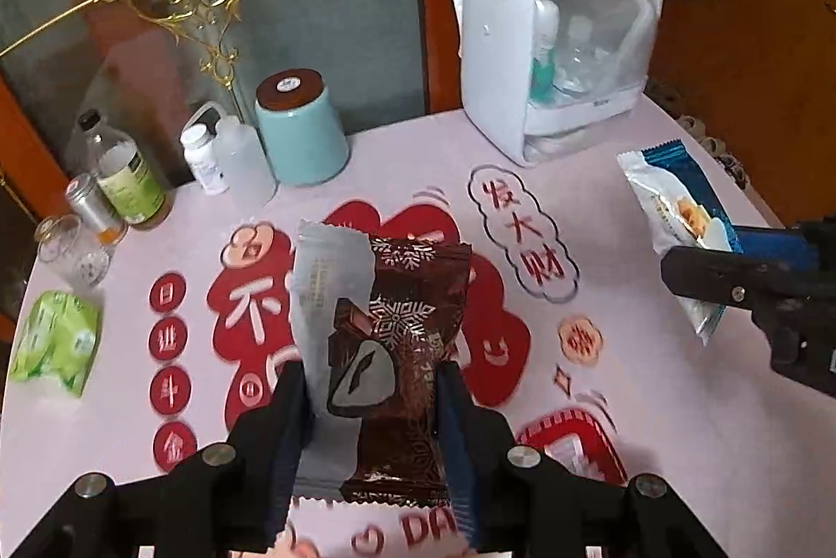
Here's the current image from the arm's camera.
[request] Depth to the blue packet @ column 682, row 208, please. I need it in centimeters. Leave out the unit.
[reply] 12.4
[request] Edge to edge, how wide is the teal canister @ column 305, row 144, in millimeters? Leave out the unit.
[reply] 97
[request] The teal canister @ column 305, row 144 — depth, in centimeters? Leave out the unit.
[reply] 52.3
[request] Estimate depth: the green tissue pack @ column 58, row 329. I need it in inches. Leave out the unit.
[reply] 17.4
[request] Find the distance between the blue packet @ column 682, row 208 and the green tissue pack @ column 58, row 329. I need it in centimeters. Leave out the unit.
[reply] 59.7
